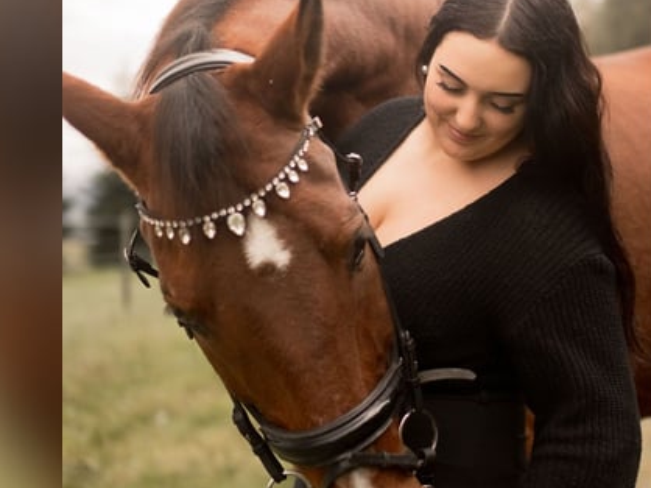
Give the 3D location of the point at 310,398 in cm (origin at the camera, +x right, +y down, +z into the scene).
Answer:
(-2, 17, 106)

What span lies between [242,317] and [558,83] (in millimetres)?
520

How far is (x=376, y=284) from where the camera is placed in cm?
113

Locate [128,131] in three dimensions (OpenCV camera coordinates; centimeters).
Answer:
(-22, -13, 111)

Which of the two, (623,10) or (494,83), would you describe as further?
(623,10)

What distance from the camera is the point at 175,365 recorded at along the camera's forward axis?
82.3 inches

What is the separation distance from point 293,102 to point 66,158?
1.89 feet

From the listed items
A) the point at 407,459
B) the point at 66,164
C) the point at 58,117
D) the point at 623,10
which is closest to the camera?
the point at 58,117

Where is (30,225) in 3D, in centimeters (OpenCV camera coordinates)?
(-28, -2, 93)

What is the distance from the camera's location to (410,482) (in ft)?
3.77

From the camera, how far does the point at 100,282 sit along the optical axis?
72.1 inches

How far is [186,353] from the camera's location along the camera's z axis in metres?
2.09

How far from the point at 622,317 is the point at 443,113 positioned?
0.37 metres

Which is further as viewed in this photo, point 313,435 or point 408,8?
point 408,8

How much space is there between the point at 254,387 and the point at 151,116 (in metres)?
0.32

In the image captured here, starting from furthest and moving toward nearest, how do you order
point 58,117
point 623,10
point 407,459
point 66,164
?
point 623,10
point 66,164
point 407,459
point 58,117

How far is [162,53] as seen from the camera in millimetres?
1222

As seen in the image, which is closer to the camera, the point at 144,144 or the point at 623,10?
the point at 144,144

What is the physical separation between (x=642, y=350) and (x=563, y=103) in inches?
21.5

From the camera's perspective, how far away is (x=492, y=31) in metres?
1.24

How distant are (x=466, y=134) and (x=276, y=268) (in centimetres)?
37

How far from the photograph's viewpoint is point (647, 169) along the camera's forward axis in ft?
5.68

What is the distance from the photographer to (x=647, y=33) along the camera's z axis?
1.91m
